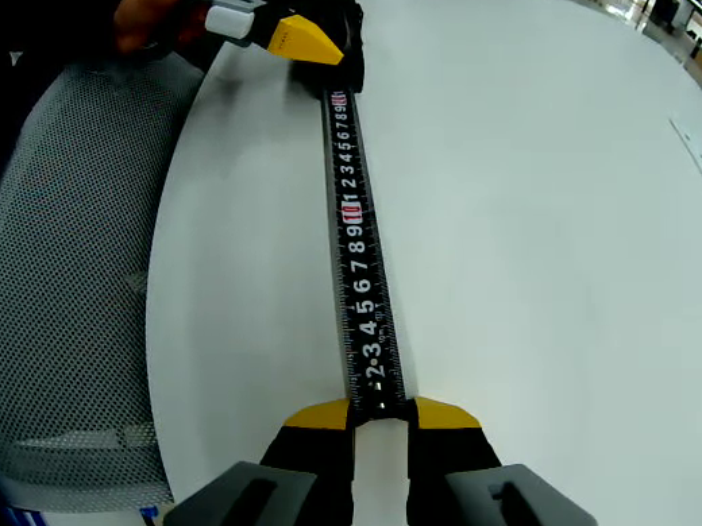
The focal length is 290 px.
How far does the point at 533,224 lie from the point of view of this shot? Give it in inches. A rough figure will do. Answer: 6
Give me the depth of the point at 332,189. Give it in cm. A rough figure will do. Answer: 15
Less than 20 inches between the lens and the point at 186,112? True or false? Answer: True
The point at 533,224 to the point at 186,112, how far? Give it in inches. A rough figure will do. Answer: 14
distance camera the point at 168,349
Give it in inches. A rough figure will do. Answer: 6
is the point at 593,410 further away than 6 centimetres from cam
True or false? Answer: True
